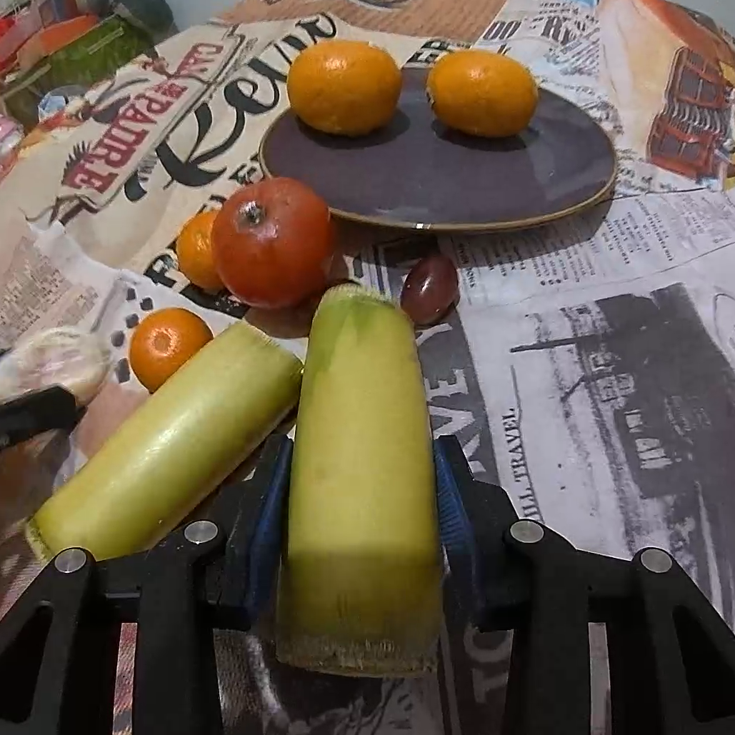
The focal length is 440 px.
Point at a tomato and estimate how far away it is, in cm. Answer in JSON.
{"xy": [273, 241], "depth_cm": 14.6}
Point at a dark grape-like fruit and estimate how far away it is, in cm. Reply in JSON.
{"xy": [429, 291], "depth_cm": 16.1}
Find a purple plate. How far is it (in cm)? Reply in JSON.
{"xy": [443, 176], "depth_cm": 21.1}
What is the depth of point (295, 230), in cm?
14.8
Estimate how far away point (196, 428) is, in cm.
12.4
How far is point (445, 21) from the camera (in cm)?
35.6
